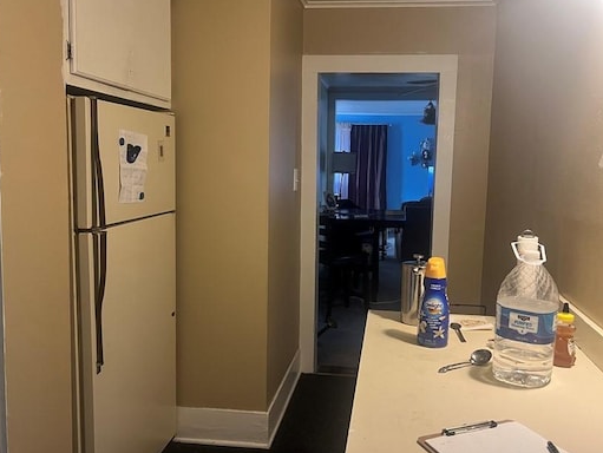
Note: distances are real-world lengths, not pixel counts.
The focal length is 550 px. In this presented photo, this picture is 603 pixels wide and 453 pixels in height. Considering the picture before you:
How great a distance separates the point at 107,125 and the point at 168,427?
145cm

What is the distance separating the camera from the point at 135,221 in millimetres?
2142

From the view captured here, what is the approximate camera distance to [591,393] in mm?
1234

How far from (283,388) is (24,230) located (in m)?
1.84

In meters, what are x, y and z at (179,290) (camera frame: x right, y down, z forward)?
(-0.57, 0.30, 2.64)

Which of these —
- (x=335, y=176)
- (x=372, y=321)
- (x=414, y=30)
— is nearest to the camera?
(x=372, y=321)

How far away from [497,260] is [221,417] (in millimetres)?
1587

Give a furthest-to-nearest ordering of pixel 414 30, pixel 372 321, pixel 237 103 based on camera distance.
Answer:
pixel 414 30 → pixel 237 103 → pixel 372 321

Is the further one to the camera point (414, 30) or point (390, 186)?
point (390, 186)

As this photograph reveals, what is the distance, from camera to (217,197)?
2555mm

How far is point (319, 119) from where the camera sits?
11.2 ft

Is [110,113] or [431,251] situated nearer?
[110,113]

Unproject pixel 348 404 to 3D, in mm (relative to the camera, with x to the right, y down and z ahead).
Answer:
(272, 1019, 3143)

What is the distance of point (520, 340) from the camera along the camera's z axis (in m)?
1.28

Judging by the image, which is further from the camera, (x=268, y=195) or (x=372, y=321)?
(x=268, y=195)

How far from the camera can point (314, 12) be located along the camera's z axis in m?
3.29

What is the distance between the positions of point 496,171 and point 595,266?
1577 mm

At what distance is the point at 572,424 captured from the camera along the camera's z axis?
109 cm

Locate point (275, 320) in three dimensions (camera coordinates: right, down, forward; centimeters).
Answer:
(-13, 48, 280)

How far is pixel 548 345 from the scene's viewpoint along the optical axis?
4.15 feet

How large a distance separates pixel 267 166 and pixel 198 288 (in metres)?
0.66

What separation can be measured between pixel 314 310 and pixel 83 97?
2085 millimetres

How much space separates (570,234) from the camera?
168cm
